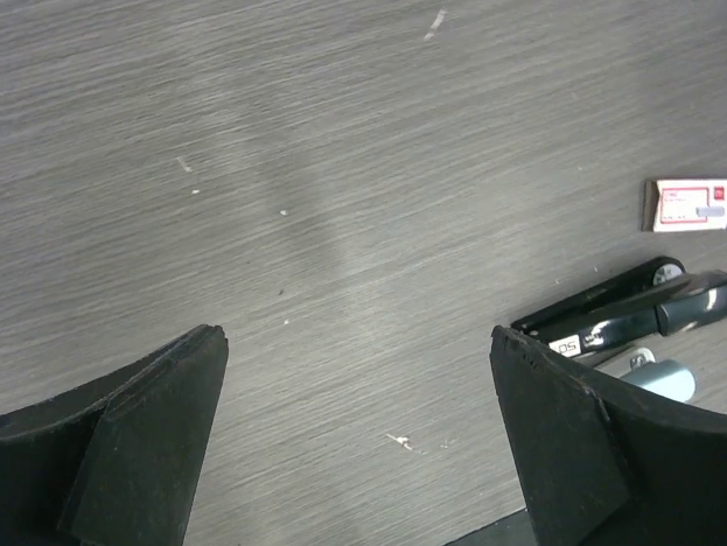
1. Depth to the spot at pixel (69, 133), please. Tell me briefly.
Roughly 26.8 cm.
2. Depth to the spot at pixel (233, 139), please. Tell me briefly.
Roughly 28.7 cm.
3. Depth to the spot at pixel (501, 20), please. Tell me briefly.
Roughly 30.9 cm.
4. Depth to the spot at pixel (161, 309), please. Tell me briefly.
Roughly 29.2 cm.
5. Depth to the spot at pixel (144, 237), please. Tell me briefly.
Roughly 28.4 cm.
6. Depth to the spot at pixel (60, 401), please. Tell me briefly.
Roughly 8.4 cm.
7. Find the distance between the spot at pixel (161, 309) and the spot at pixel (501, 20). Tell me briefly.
It's about 29.6 cm.
